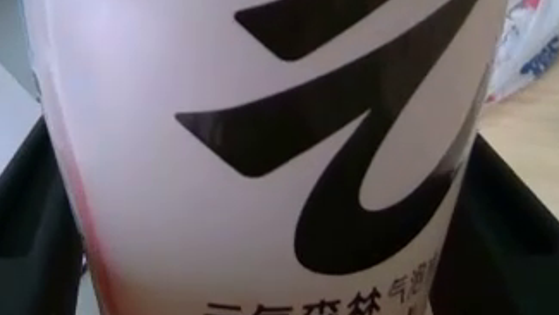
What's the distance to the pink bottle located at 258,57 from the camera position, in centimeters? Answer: That's 5.9 centimeters.
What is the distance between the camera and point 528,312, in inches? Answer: Approximately 3.1 inches.
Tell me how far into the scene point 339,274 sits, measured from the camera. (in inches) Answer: It's about 3.0 inches away.
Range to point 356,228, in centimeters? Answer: It's about 7.3 centimeters away.
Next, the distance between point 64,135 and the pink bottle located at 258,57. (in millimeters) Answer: That's roughly 28 millimeters.
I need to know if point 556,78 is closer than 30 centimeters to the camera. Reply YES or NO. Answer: NO
